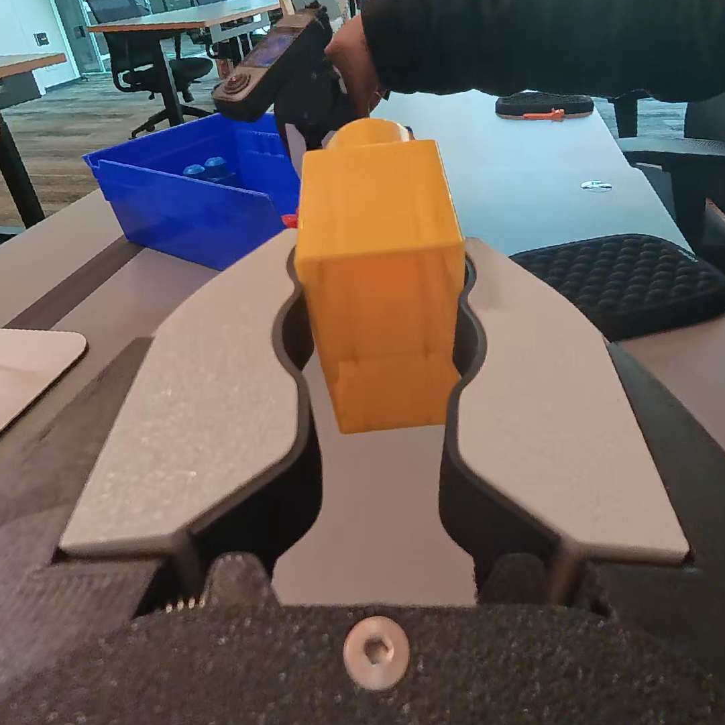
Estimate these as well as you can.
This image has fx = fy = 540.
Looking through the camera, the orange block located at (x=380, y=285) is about ten centimetres away.
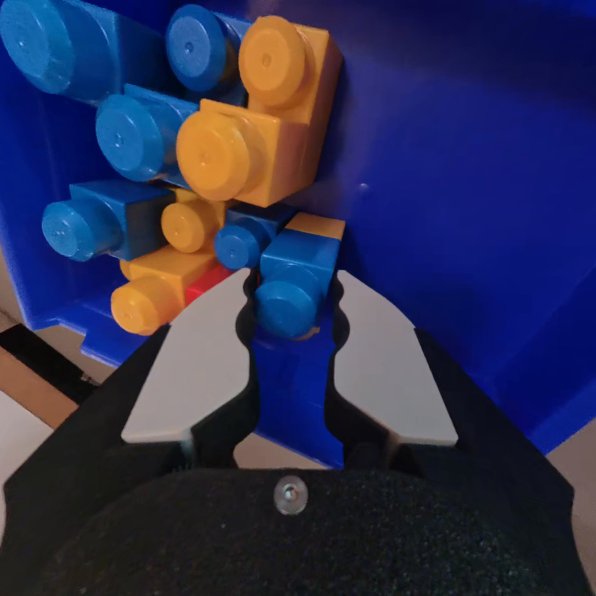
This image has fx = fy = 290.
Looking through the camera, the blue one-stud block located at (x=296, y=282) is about eleven centimetres away.
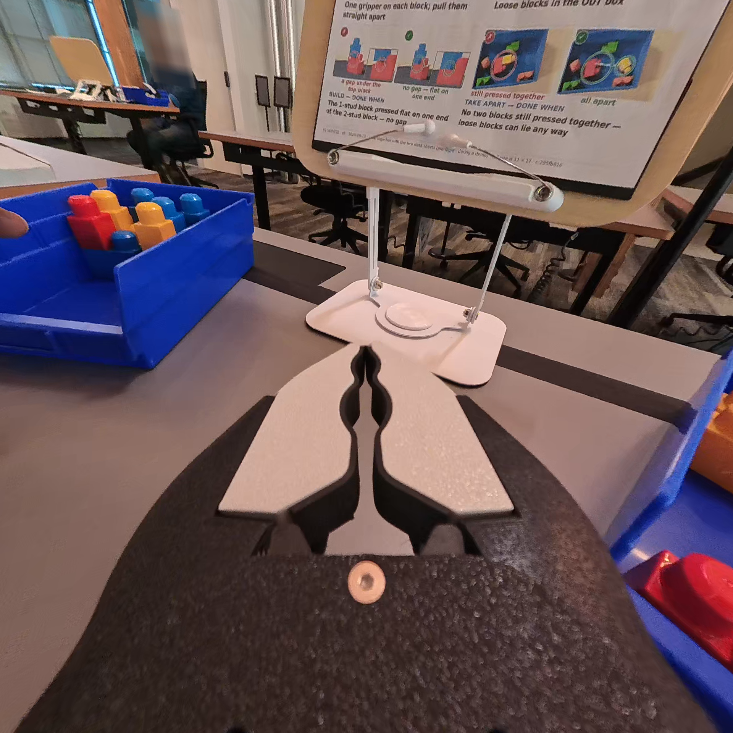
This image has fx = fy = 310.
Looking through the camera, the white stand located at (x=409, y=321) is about thirty-eight centimetres away.
